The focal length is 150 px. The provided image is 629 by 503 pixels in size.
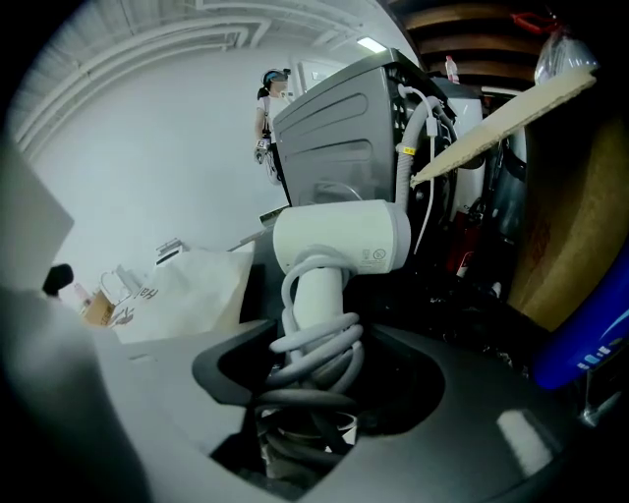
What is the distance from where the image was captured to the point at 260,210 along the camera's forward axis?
182.0 centimetres

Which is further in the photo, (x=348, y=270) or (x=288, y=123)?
(x=288, y=123)

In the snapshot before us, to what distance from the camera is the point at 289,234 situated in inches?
4.93

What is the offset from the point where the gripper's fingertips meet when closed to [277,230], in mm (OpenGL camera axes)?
(-26, 69, -17)

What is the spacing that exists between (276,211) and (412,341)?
6.689 feet

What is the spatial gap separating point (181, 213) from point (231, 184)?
0.669m

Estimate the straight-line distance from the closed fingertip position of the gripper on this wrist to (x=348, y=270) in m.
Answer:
0.049

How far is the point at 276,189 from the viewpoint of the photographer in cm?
181.6

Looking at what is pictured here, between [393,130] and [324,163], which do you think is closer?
[393,130]

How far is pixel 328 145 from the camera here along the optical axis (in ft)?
1.089

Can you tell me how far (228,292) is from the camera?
0.126m

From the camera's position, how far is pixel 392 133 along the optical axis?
0.669 feet

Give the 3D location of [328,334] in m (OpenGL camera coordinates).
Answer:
(0.006, -0.045, -0.070)

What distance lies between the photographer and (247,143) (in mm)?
1397

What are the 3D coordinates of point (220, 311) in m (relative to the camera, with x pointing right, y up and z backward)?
(-0.079, -0.052, -0.104)

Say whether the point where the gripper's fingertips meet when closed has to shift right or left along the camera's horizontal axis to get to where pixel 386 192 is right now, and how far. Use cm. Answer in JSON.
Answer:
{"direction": "right", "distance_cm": 15.1}

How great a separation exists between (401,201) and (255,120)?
1941 mm

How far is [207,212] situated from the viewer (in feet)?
4.833

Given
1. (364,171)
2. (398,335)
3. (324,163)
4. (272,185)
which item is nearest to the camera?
(398,335)

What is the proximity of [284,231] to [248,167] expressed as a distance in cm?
185.2

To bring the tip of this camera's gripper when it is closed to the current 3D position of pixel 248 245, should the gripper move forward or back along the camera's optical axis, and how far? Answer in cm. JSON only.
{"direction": "forward", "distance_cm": 8.6}

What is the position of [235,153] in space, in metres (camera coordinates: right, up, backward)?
(-0.912, 1.069, -1.380)

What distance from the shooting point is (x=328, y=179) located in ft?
1.302

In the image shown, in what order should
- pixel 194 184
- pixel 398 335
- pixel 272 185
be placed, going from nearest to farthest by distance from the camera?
pixel 398 335 → pixel 194 184 → pixel 272 185

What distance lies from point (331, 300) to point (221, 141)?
6.439 ft

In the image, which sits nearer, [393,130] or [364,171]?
[393,130]

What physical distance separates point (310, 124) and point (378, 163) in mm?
238
